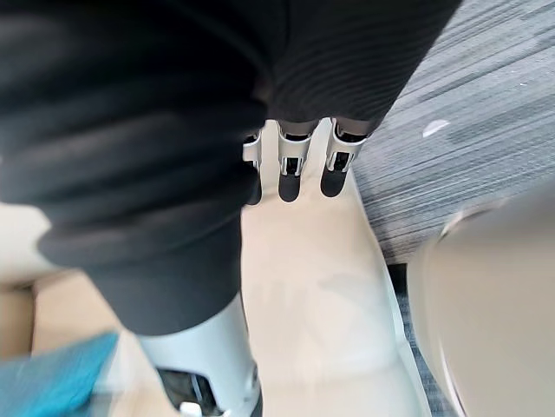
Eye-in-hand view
In this photo, does the surface at (137, 82) lie less than 0.02 m from the point the shot was taken from? True or false? Answer: False.
distance from camera to the surface at (289, 71), in metres? No need to be exact. Answer: Around 0.06 m.
Figure out the depth difference between the surface at (509, 130) and the closer surface at (342, 76)
(Unit: metres) No need to be exact. Answer: Around 0.43 m.
How far from the camera would you say the surface at (257, 129) is, in metres? No need to be exact. Answer: Around 0.06 m.
How far back from the lens is the surface at (218, 371), in metres? No need to be exact. Answer: Around 0.07 m.
Looking at this photo, what's the depth of the surface at (129, 94), in metres? No need to be exact. Answer: Around 0.04 m.
Distance of the surface at (218, 371) relative to the surface at (509, 130), in metres? No need to be exact. Answer: Around 0.66 m.
